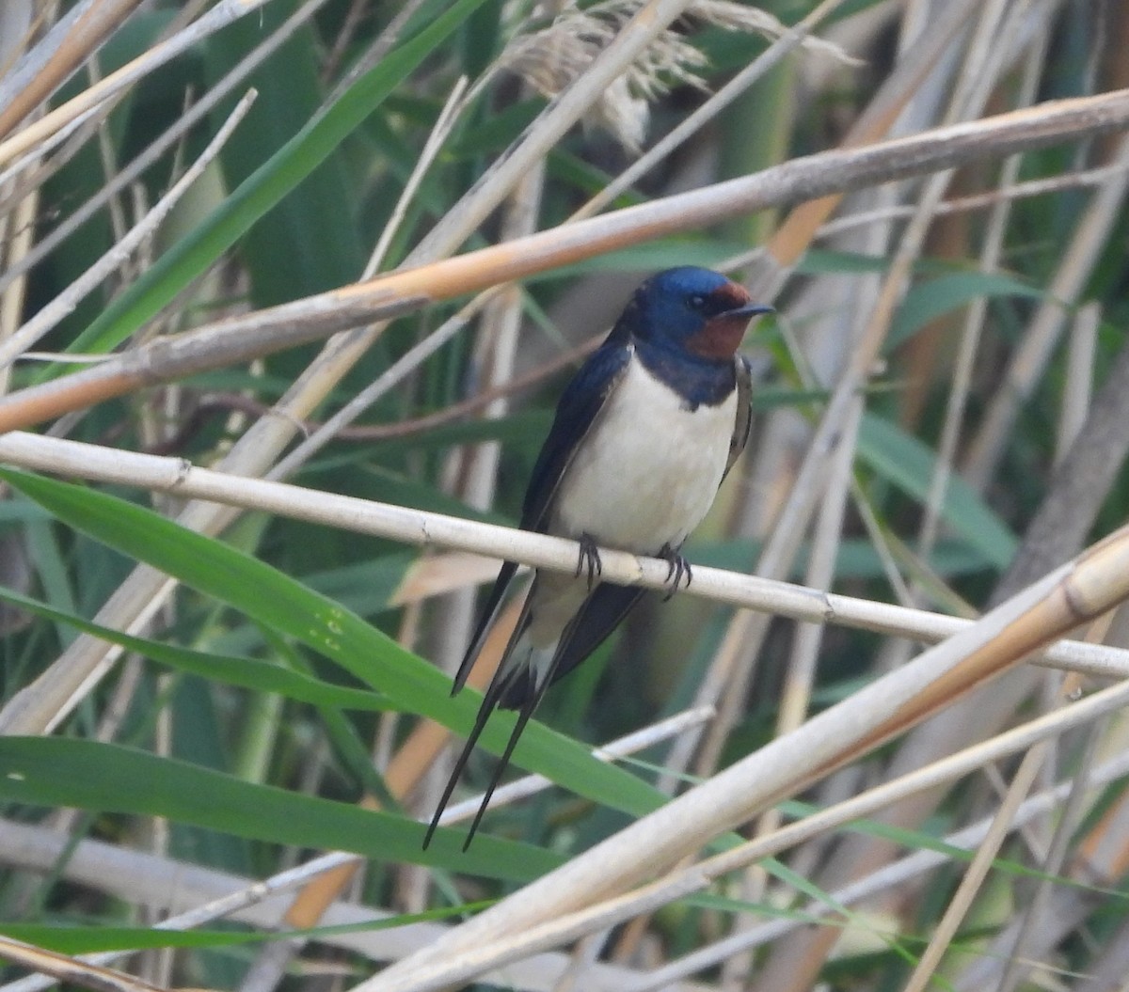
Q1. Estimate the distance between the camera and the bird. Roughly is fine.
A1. 600 mm.

